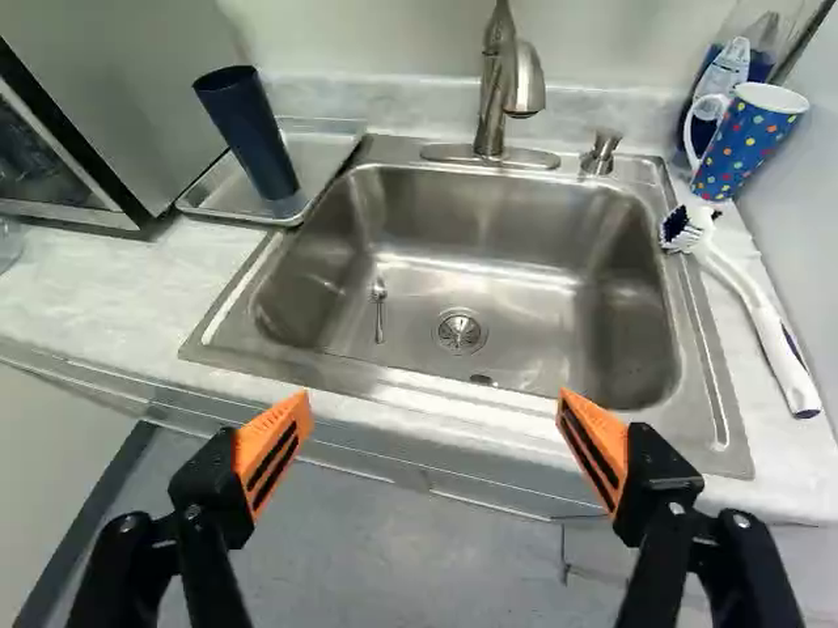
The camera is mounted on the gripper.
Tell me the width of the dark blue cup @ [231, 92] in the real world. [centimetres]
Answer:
around 7.4 centimetres
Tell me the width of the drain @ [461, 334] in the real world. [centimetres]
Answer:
around 10.1 centimetres
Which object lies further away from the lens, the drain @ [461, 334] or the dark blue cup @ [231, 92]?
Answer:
the drain
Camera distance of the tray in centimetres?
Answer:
around 63.9 centimetres
